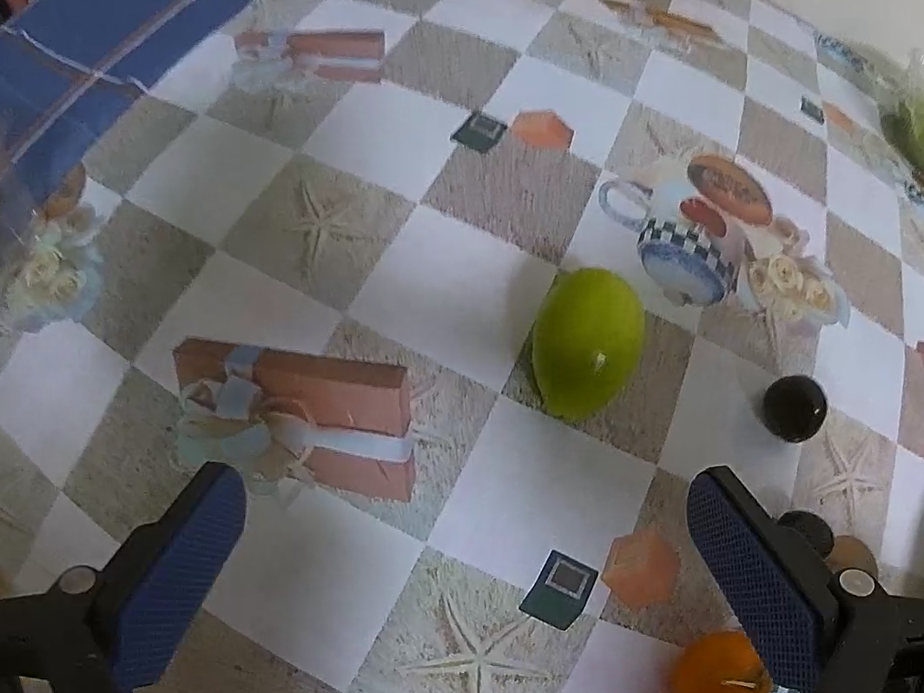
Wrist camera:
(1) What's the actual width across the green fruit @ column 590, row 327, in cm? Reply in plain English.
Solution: The estimated width of the green fruit @ column 590, row 327 is 3.8cm.
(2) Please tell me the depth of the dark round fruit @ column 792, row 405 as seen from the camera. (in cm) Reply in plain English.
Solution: The dark round fruit @ column 792, row 405 sits 18.4cm from the camera.
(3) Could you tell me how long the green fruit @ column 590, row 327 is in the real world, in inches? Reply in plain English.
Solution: Tip to tip, the green fruit @ column 590, row 327 measures about 2.1in.
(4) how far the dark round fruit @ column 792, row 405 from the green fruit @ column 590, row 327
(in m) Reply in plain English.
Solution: Measured in 3D, the distance from the dark round fruit @ column 792, row 405 to the green fruit @ column 590, row 327 is 0.097m.
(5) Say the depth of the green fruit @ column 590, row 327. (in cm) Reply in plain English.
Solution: From the viewpoint of this photo, the green fruit @ column 590, row 327 is 17.5cm away.
